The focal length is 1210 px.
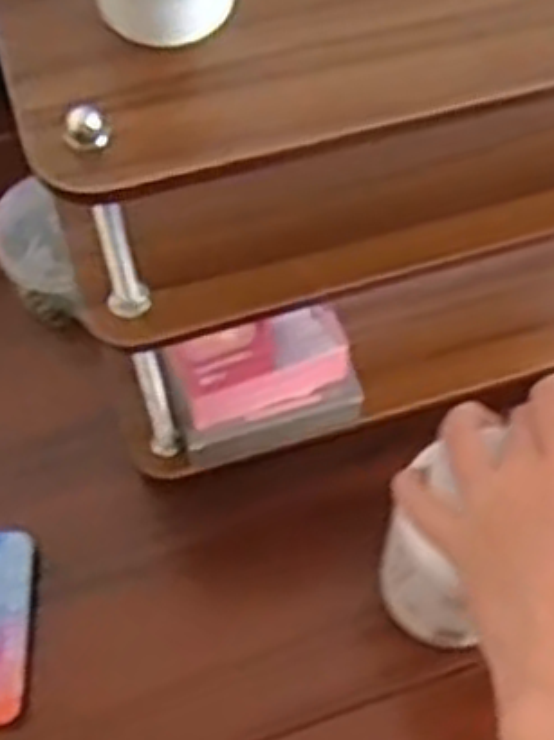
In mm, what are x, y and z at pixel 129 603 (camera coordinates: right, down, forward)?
(-76, 122, 644)

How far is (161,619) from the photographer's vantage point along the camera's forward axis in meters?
0.645

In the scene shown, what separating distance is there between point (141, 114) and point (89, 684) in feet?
1.080

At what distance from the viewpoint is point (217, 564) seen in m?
0.663

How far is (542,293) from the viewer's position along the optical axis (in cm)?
67.5

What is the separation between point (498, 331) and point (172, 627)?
0.783 ft

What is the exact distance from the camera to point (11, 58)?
41.1cm

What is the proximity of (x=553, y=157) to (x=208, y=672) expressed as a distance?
31.4 cm

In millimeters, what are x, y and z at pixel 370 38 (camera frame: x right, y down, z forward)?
(32, -114, 415)

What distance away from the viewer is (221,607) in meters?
0.656

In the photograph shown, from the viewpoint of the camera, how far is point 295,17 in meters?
0.420

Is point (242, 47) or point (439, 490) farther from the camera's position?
point (439, 490)

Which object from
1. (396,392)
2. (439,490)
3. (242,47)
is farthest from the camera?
(396,392)

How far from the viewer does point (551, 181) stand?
0.527 metres

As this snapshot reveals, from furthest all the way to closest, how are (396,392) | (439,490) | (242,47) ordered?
(396,392), (439,490), (242,47)

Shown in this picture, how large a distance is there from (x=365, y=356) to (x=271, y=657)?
16.7 centimetres

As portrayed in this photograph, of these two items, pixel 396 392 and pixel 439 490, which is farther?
pixel 396 392

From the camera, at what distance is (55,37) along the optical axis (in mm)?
416

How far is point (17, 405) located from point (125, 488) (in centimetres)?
7.5

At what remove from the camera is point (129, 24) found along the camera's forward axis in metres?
0.405

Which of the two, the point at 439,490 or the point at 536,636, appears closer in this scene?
the point at 536,636

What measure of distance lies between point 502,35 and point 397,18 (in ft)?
0.121

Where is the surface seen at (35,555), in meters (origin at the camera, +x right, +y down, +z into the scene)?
(-0.123, 0.095, 0.637)
